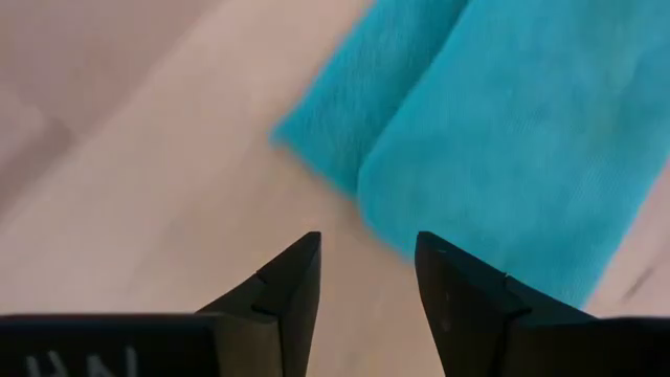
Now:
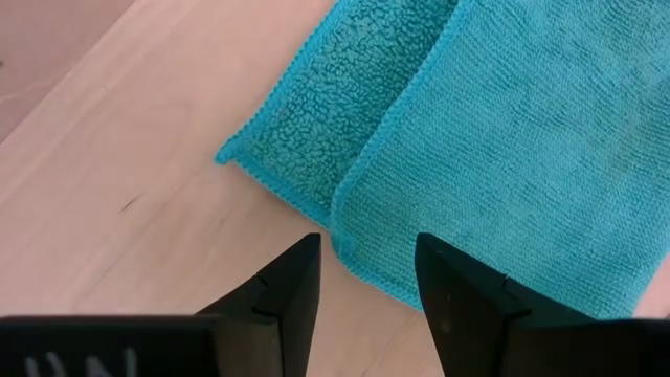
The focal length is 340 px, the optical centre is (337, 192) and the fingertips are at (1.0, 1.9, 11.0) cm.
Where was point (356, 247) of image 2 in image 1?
[377, 214]
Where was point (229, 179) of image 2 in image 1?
[278, 154]
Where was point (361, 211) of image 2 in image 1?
[381, 184]
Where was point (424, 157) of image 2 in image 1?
[432, 142]
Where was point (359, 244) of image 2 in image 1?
[380, 212]
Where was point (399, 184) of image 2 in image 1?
[411, 164]
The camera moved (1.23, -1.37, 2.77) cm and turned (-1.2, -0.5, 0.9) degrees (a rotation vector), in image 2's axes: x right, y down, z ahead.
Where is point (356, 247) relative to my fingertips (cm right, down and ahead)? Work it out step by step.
Match in image 1: (377, 214)
Lens distortion: small
Without the rotation = (377, 214) rotated by (1.2, 0.5, -0.9) degrees = (380, 206)
Shift in y = 206 - 247 = -41 px
Pixels from centre = 206 - 192 = 14 px
Depth = (focal length · move down - pixels from centre · move ahead) / shift = (340 · (-1.37) - 14 · 2.77) / (-41) = (-465.8 - 38.78) / (-41) = -504.58 / (-41) = 12.3 cm
Right of the camera = (x - centre x) · depth / focal length = (356 - 337) · 12.3 / 340 = 0.7 cm
Down from the camera = (y - centre y) · depth / focal length = (247 - 192) · 12.3 / 340 = 2.0 cm
From the fingertips = (right, down, depth) - fingertips = (0.7, 2.0, 12.3) - (1.0, 1.9, 11.0) = (-0.3, 0.1, 1.3) cm
Between the fingers? maybe
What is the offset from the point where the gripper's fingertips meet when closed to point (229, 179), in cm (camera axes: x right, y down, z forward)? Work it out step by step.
Match in image 1: (278, 154)
Lens distortion: small
Without the rotation = (278, 154) rotated by (1.2, 0.5, -0.9) degrees = (280, 148)
Shift in x = 280 - 229 = 51 px
Pixels from centre = 280 - 337 = -57 px
Depth = (focal length · move right - pixels from centre · move ahead) / shift = (340 · 1.23 - (-57) · 2.77) / 51 = (418.2 - (-157.89)) / 51 = 576.09 / 51 = 11.3 cm
Right of the camera = (x - centre x) · depth / focal length = (229 - 337) · 11.3 / 340 = -3.6 cm
Down from the camera = (y - centre y) · depth / focal length = (179 - 192) · 11.3 / 340 = -0.4 cm
From the fingertips = (right, down, depth) - fingertips = (-3.6, -0.4, 11.3) - (1.0, 1.9, 11.0) = (-4.6, -2.3, 0.3) cm
Between the fingers? no
